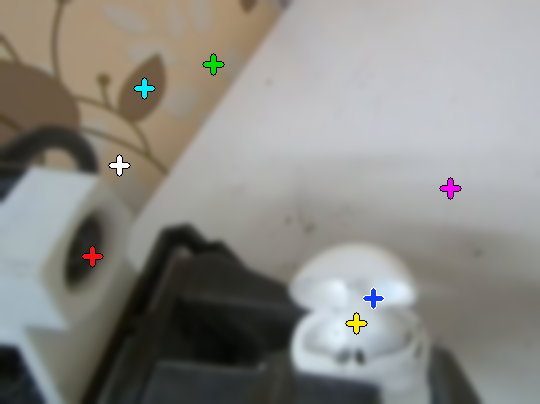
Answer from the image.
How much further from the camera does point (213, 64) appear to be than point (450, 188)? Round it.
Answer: 47 centimetres.
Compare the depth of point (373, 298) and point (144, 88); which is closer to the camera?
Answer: Point (373, 298).
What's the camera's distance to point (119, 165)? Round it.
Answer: 67 centimetres.
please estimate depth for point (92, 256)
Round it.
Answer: 13 centimetres.
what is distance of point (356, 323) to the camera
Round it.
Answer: 14 centimetres.
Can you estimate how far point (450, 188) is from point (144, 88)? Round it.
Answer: 54 centimetres.
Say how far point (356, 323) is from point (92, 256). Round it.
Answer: 8 centimetres.
